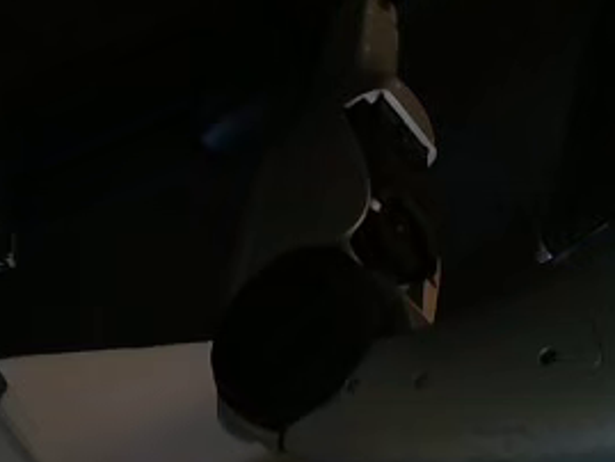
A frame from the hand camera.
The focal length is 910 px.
Operator: Quick one: the surface at <499, 401> or the surface at <328, 364>, which is farther out from the camera?
A) the surface at <499, 401>
B) the surface at <328, 364>
Robot: B)
Operator: From this vantage point, how far off is the surface at <348, 376>?
A) 34.6 cm
B) 21.6 cm
C) 55.5 cm
Robot: A)
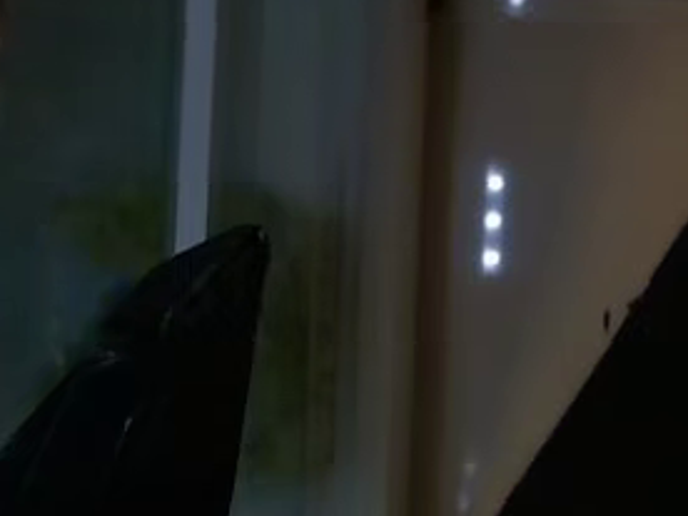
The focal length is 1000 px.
Operator: Quick one: the surface at <574, 292> or the surface at <275, 415>, which is farther out from the camera?
A) the surface at <275, 415>
B) the surface at <574, 292>
Robot: B)
Operator: From this vantage point, how far off is the surface at <183, 355>?
A) 14.6 cm
B) 5.8 cm
C) 9.2 cm
Robot: C)
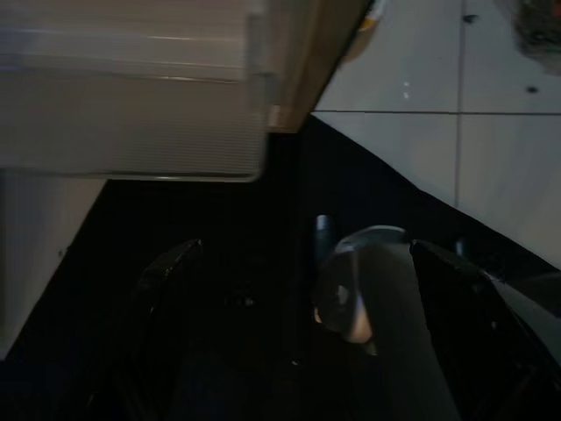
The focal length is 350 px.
Operator: Quick one: the surface at <82, 213> or the surface at <347, 253>, which is farther out from the camera?
A) the surface at <347, 253>
B) the surface at <82, 213>
Robot: B)
Operator: From this vantage point, how far off is the surface at <30, 342>?
A) 55.6 cm
B) 26.5 cm
Robot: A)
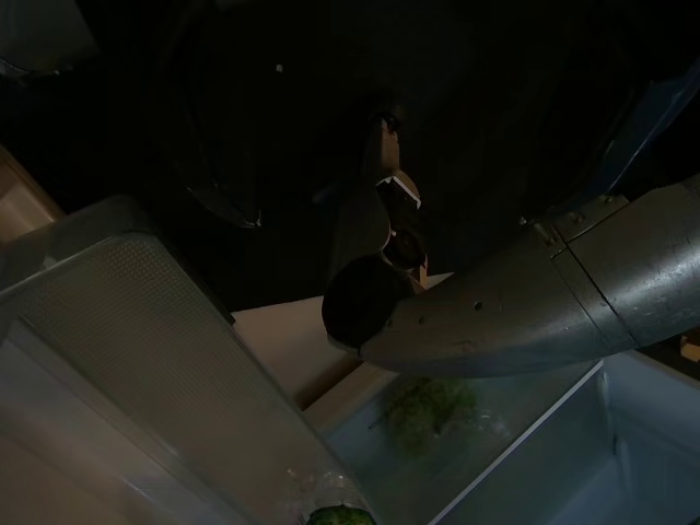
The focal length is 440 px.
Operator: Quick one: the surface at <481, 372> or the surface at <614, 385>, which is farther out from the camera?
A) the surface at <481, 372>
B) the surface at <614, 385>
Robot: B)
Operator: From this vantage point, how far off is the surface at <413, 362>?
A) 32.8 cm
B) 62.3 cm
C) 17.3 cm
Robot: A)
